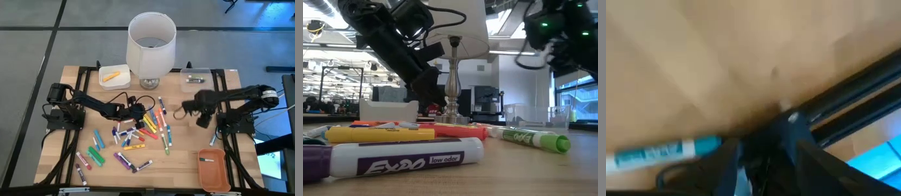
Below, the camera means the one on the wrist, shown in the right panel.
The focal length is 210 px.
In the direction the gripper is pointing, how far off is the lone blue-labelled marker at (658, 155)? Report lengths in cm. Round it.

approx. 9 centimeters

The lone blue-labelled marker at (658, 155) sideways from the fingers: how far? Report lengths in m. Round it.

0.10 meters left

